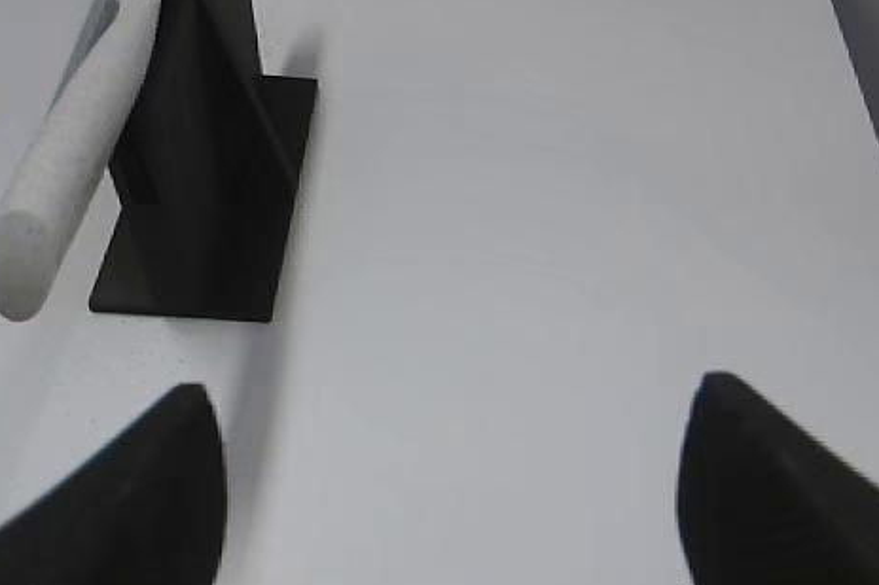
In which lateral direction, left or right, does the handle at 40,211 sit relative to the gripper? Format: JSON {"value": "left"}
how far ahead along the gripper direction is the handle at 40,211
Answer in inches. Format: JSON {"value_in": 5.3}
